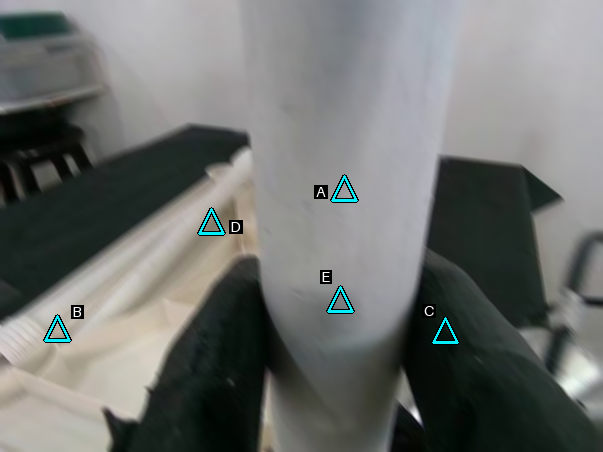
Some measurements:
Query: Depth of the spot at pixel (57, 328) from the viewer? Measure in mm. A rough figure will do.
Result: 338mm.
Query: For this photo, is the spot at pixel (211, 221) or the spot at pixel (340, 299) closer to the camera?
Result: The spot at pixel (340, 299).
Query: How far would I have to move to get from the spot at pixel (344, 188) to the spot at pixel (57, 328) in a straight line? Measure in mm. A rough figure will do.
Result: 374mm.
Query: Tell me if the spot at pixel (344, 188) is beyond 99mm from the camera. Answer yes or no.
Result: No.
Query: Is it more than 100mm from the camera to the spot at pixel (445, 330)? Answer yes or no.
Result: No.
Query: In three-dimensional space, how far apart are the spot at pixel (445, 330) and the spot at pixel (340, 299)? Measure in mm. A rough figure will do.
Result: 19mm.
